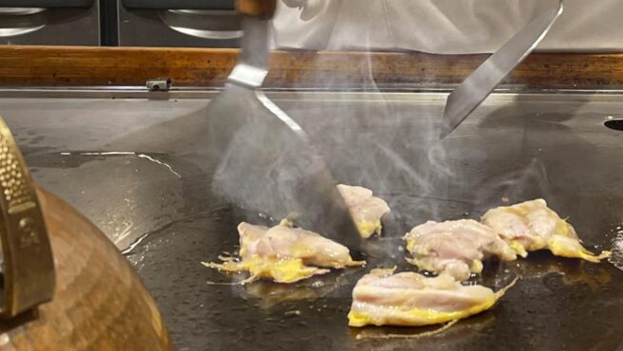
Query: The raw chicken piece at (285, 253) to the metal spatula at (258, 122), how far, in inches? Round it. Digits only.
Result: 4
